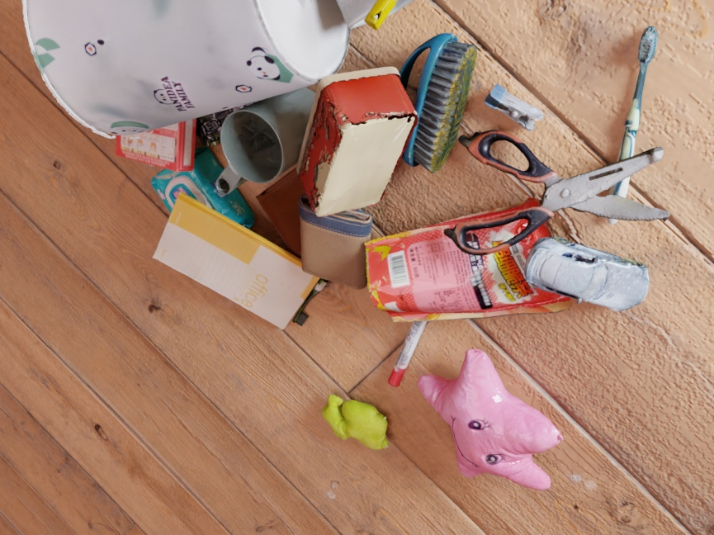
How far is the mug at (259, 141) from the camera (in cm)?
85.9
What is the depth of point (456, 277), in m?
0.787
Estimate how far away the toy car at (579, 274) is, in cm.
75.0
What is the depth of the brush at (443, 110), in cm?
76.0
